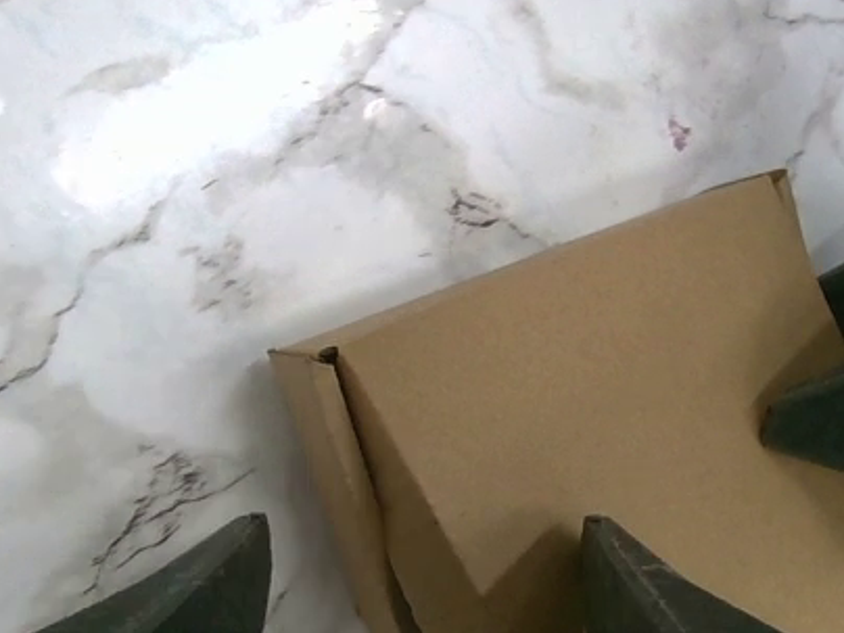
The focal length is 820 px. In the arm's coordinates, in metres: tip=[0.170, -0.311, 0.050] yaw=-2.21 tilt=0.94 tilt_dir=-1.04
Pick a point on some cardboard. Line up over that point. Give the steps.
Cardboard: at (598, 377)
Going straight down, the gripper lands at: (421, 537)
Gap right in the image ≈ 0.038 m
Gap up in the image ≈ 0.029 m
Image right, in the arm's axes = (cos(yaw), sin(yaw)) = (cos(-2.21), sin(-2.21)) = (-0.597, -0.803)
Image up, in the arm's axes = (-sin(yaw), cos(yaw)) = (0.803, -0.597)
Move = gap right × image right + gap up × image up = 0.038 × (-0.597, -0.803) + 0.029 × (0.803, -0.597) = (0.001, -0.048) m
New position = tip + move = (0.170, -0.311) + (0.001, -0.048) = (0.171, -0.359) m
Length of the move = √(0.001² + (-0.048)²) = 0.048 m
Lined up already (within 0.02 m)? 0.048 ≥ 0.02, so no
